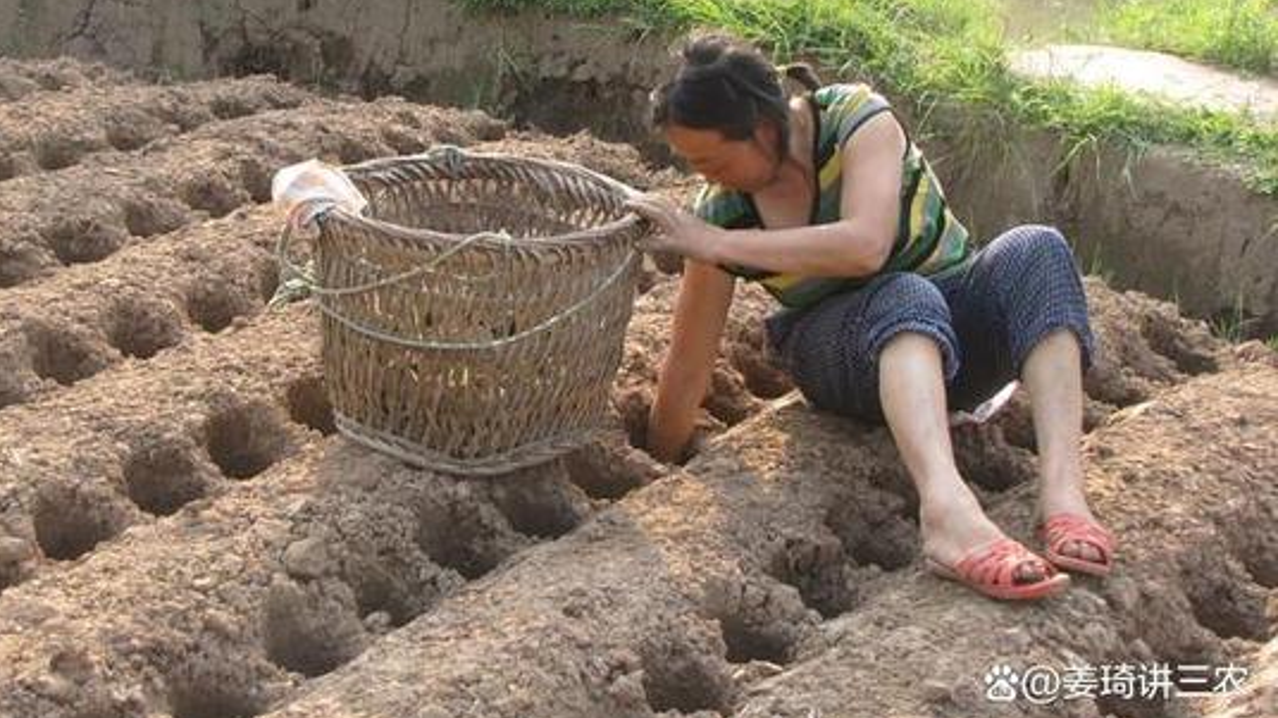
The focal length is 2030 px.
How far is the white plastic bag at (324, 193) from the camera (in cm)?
327.0
